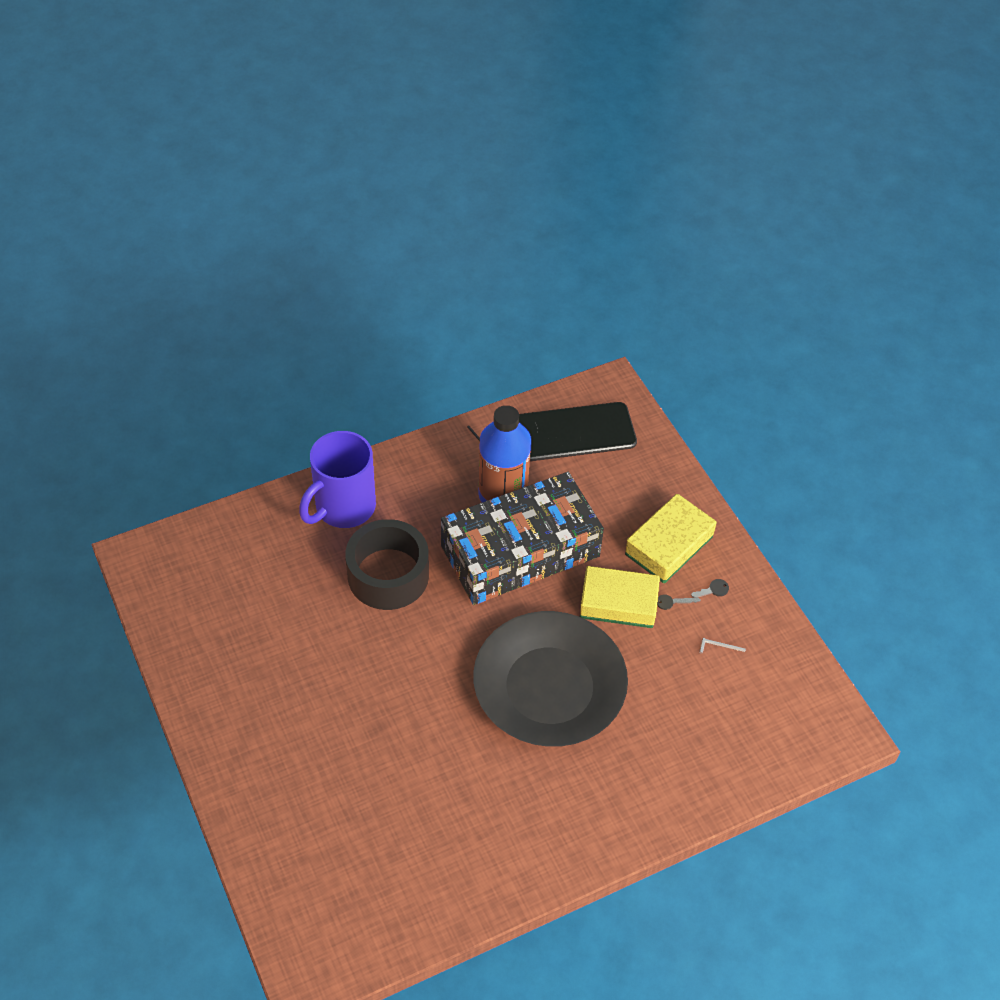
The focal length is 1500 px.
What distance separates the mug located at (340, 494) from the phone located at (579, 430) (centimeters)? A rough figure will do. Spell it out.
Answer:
thirty-four centimetres
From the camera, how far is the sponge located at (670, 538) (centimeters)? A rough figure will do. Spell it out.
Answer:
one hundred eighty-one centimetres
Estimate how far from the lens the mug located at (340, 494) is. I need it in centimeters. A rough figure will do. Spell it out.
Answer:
one hundred seventy-nine centimetres
